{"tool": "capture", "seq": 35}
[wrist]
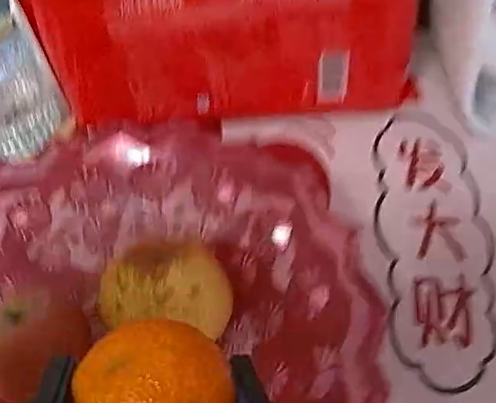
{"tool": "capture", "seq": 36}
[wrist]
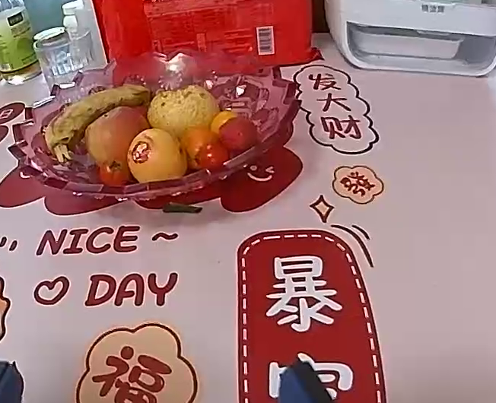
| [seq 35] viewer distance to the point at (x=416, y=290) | 28.2 cm |
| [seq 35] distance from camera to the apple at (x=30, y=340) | 21.1 cm |
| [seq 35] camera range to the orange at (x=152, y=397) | 8.9 cm |
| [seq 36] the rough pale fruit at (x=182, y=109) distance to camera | 44.6 cm |
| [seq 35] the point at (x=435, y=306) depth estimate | 27.5 cm |
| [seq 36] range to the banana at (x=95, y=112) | 45.6 cm |
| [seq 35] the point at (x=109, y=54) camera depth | 30.9 cm |
